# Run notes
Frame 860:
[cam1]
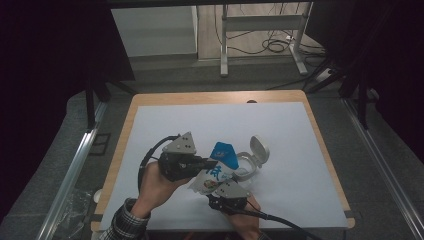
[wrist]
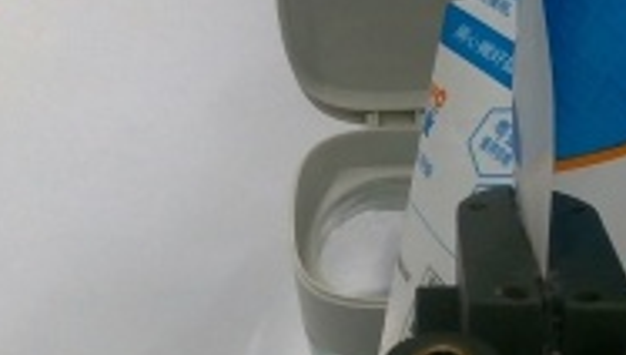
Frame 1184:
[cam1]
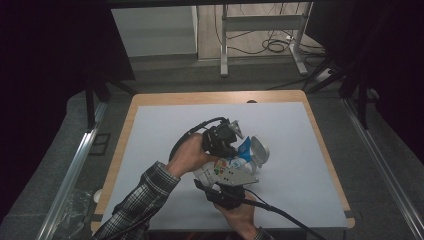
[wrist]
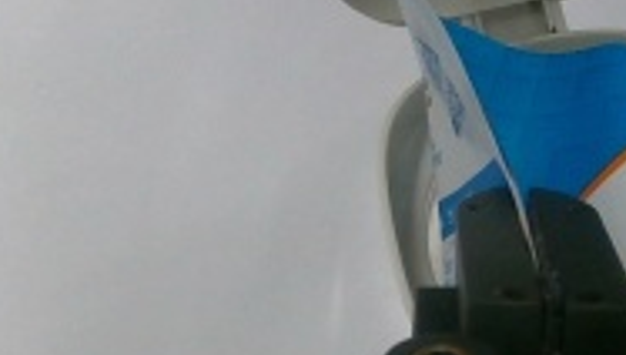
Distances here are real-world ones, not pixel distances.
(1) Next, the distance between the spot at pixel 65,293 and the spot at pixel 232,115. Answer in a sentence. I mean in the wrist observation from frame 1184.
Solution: The actual distance between the spot at pixel 65,293 and the spot at pixel 232,115 is close to 8.5 cm.
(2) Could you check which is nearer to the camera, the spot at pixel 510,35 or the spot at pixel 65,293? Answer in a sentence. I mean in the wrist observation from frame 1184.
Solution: Comparing how far the spot at pixel 510,35 and the spot at pixel 65,293 are from the camera, the nearer is the spot at pixel 510,35.
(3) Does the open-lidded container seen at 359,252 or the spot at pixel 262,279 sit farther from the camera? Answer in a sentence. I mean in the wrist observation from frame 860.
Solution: Between the open-lidded container seen at 359,252 and the spot at pixel 262,279, the greater distance from the camera belongs to the spot at pixel 262,279.
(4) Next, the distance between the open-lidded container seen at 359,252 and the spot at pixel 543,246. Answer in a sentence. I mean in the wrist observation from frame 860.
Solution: distance from the open-lidded container seen at 359,252 to the spot at pixel 543,246 is roughly 17.0 cm
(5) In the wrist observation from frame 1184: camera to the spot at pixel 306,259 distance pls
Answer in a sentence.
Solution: From the look of it, the spot at pixel 306,259 is 25.8 cm from the camera.
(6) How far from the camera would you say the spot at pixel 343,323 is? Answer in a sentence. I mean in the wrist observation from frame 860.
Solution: The spot at pixel 343,323 is at a depth of 22.6 cm.
